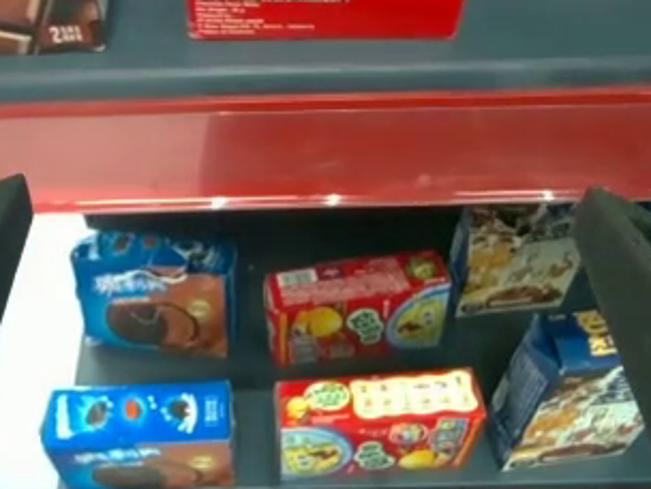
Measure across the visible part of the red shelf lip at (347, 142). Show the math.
Real size ≈ 3.7 cm
Edges: (346, 94), (349, 206)
Size in pixels = √((349 - 346)² + (206 - 94)²) = 112 px
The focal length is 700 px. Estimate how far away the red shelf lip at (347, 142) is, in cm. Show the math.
Depth = focal length × real size / size in pixels = 700 × 3.7 / 112 = 23.1 cm
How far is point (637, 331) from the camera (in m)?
0.105
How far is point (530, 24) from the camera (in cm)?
22.7
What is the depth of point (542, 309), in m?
0.598
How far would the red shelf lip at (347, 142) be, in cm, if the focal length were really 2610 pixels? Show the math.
Depth = focal length × real size / size in pixels = 2610 × 3.7 / 112 = 86.2 cm
